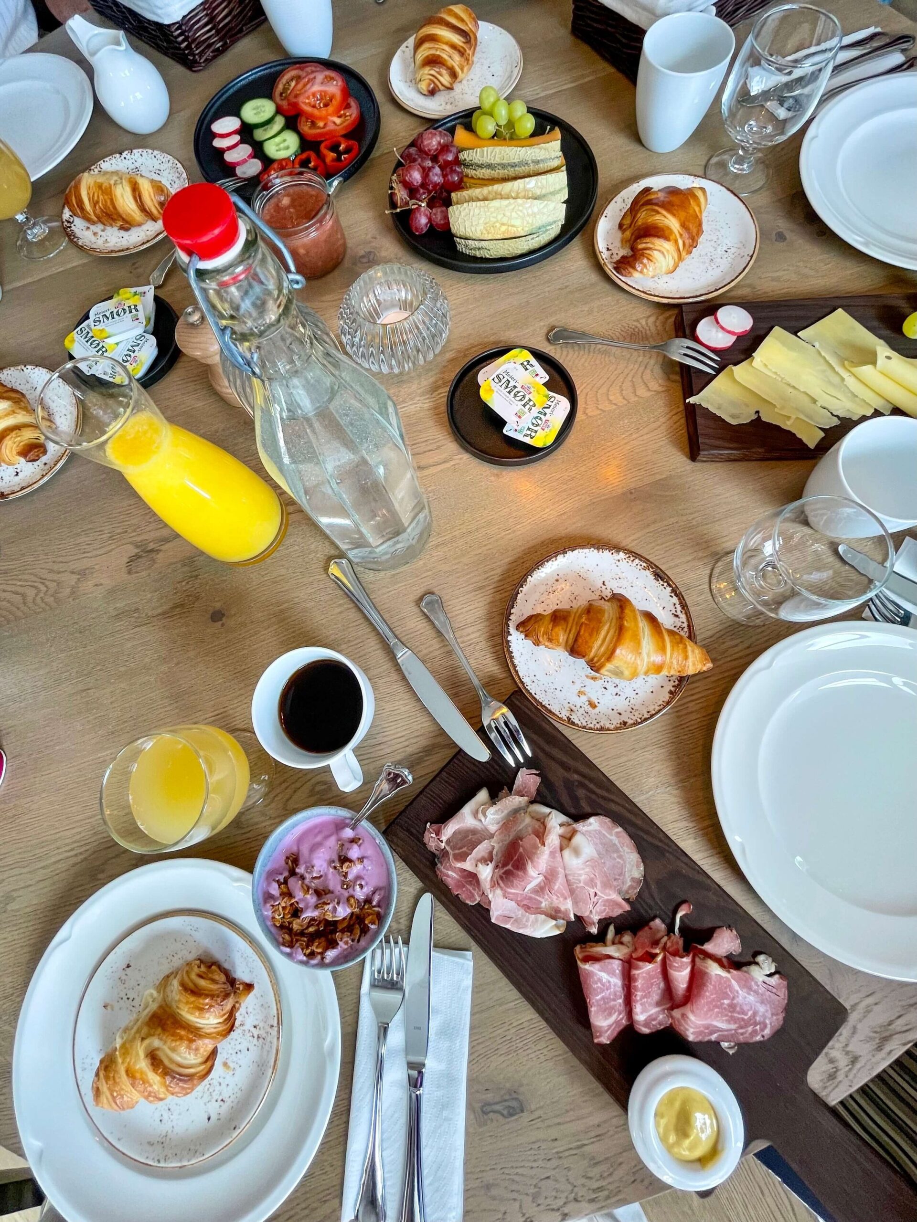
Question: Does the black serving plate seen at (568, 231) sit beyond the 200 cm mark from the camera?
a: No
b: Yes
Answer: a: No

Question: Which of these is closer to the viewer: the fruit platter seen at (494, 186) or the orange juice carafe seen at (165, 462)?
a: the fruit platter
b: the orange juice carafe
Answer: b: the orange juice carafe

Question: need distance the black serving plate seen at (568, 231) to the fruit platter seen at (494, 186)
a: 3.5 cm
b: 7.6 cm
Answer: b: 7.6 cm

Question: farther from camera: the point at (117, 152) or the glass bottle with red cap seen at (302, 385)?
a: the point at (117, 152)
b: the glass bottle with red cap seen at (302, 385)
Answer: a: the point at (117, 152)

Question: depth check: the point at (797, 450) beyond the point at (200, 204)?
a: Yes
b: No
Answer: a: Yes

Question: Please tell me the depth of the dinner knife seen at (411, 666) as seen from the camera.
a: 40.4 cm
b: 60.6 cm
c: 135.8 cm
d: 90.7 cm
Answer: b: 60.6 cm

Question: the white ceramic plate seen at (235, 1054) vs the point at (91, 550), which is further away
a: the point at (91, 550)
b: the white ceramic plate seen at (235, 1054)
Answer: a: the point at (91, 550)

